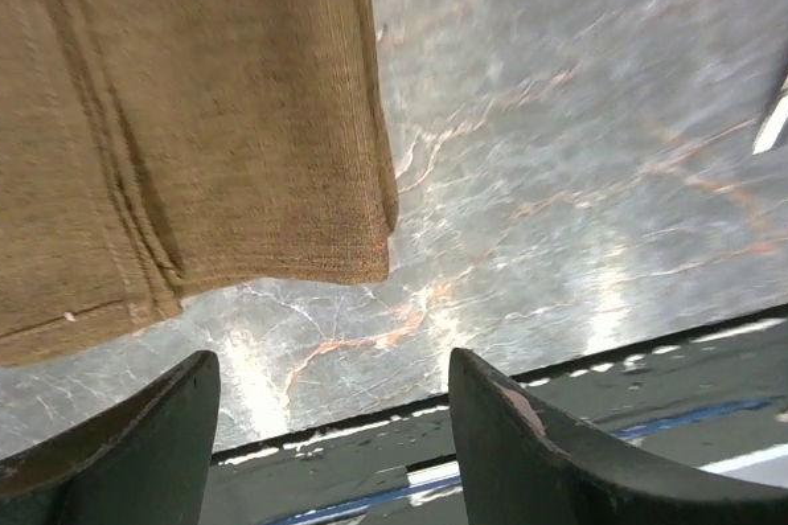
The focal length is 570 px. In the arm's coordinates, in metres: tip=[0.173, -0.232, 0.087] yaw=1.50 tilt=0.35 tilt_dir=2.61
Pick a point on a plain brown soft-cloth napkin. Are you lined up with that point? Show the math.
Plain brown soft-cloth napkin: pixel (105, 132)
Going straight down, the gripper lands at: (303, 250)
Gap right in the picture: about -0.058 m
Gap up in the picture: about 0.045 m
Picture right, in the arm's axes = (cos(yaw), sin(yaw)) = (cos(1.50), sin(1.50)) = (0.071, 0.997)
Picture up, in the arm's axes = (-sin(yaw), cos(yaw)) = (-0.997, 0.071)
Move = gap right * picture right + gap up * picture up = -0.058 * (0.071, 0.997) + 0.045 * (-0.997, 0.071) = (-0.049, -0.055) m
New position = tip + move = (0.173, -0.232) + (-0.049, -0.055) = (0.124, -0.287) m
Length of the move = sqrt((-0.049)^2 + (-0.055)^2) = 0.074 m
Lined up (within 0.02 m)? 0.074 >= 0.02, so no
